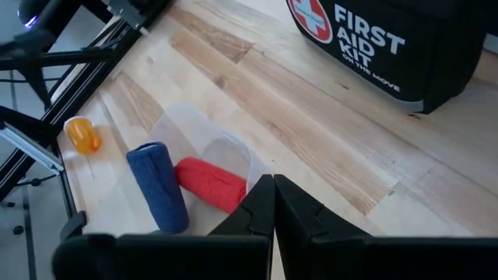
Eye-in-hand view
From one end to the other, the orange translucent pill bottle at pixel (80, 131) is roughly 7.5 centimetres.
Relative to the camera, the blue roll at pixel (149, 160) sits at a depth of 25.8 centimetres.
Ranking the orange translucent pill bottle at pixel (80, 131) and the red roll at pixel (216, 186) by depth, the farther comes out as the orange translucent pill bottle.
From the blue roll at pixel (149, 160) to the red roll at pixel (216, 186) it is 7.3 centimetres.
